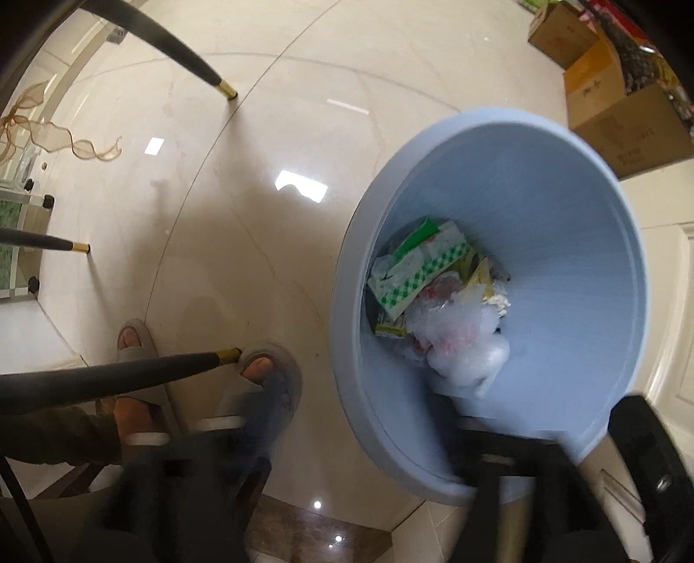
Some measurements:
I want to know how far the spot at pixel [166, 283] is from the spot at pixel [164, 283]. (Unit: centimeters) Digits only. 0.4
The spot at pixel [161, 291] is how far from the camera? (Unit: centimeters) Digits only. 23.8
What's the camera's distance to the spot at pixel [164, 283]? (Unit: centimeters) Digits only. 23.8
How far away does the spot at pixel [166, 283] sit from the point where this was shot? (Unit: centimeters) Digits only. 23.8
